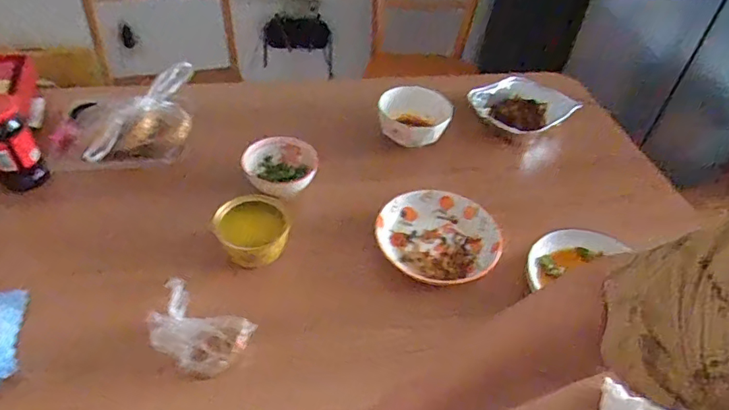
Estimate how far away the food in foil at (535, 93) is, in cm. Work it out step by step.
Edges: (467, 95), (582, 106)
True size ~ 20.6 cm
Size in the image = sqrt((582 - 467)**2 + (106 - 95)**2) = 116 px
Focal length ~ 500 px
Distance = focal length * true size / size in the image = 500 * 20.6 / 116 = 88.8 cm
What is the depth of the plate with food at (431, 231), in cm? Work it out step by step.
Edges: (375, 237), (503, 237)
True size ~ 19.0 cm
Size in the image = 503 - 375 = 128 px
Distance = focal length * true size / size in the image = 500 * 19.0 / 128 = 74.2 cm
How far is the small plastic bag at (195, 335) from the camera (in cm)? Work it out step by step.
Edges: (150, 313), (232, 364)
True size ~ 11.9 cm
Size in the image = sqrt((232 - 150)**2 + (364 - 313)**2) = 97 px
Distance = focal length * true size / size in the image = 500 * 11.9 / 97 = 61.3 cm
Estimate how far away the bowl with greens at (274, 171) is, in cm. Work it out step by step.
Edges: (240, 165), (319, 165)
True size ~ 12.6 cm
Size in the image = 319 - 240 = 79 px
Distance = focal length * true size / size in the image = 500 * 12.6 / 79 = 79.7 cm
